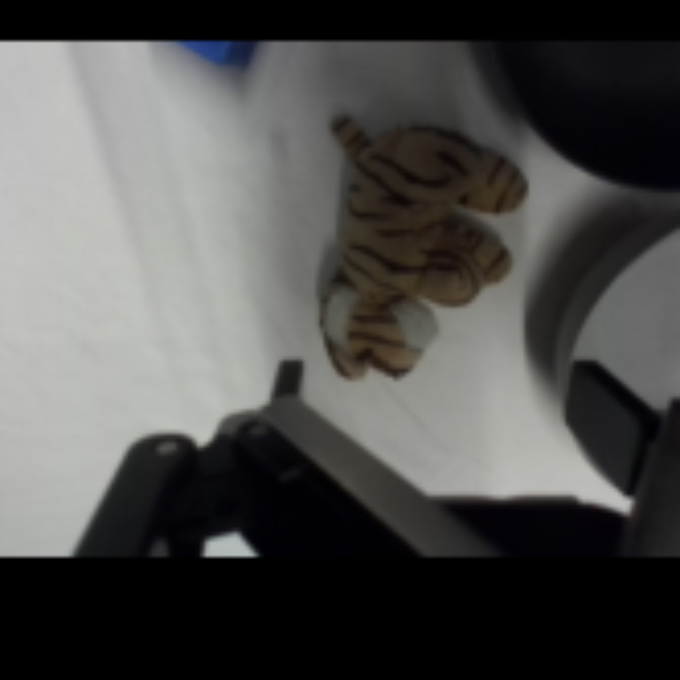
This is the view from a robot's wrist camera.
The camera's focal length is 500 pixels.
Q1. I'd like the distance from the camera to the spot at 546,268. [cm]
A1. 29.2

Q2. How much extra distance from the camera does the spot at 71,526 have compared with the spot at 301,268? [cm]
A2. 8.8

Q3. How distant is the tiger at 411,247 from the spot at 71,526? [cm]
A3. 32.9

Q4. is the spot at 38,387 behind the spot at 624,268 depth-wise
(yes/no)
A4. yes

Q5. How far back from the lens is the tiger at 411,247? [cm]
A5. 25.9

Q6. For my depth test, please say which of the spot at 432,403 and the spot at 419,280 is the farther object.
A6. spot at 432,403

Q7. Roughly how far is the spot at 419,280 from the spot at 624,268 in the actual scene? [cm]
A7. 10.1

